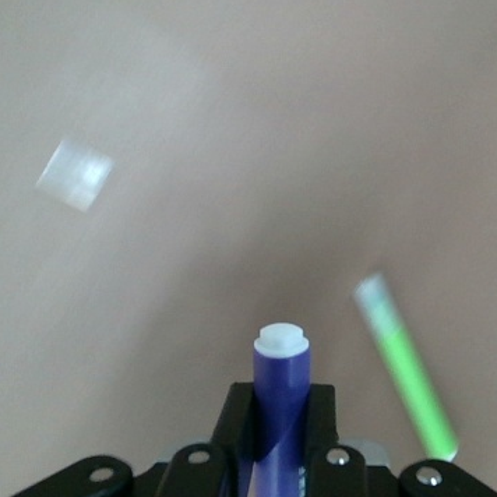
**Question:** Before I do anything, I need to know how wide the small pale scrap near column 76, row 172 is. Report lengths in mm.
**Answer:** About 29 millimeters

